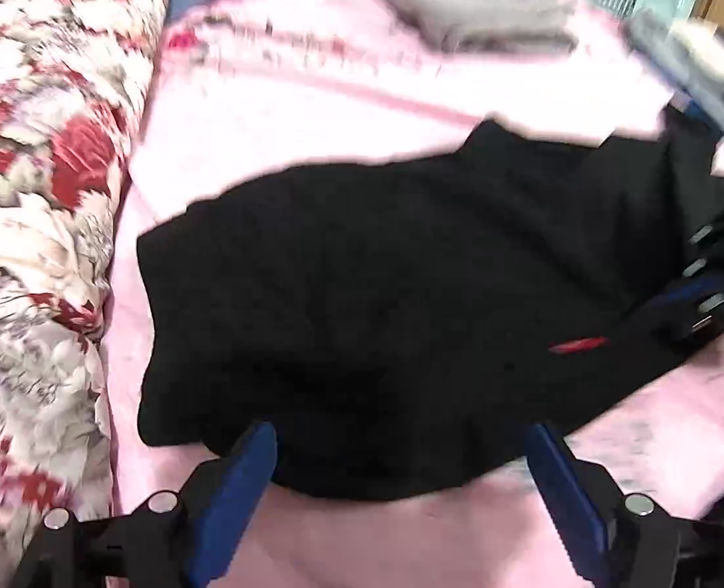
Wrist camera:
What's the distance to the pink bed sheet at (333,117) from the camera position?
I'd say 13.0 inches.
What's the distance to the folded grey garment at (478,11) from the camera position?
I'd say 14.9 inches.
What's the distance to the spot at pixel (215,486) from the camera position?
I'd say 3.1 inches.
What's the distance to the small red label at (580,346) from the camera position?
I'd say 7.8 inches.
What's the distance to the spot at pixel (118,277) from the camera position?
I'd say 8.9 inches.
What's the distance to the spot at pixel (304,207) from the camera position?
I'd say 9.2 inches.
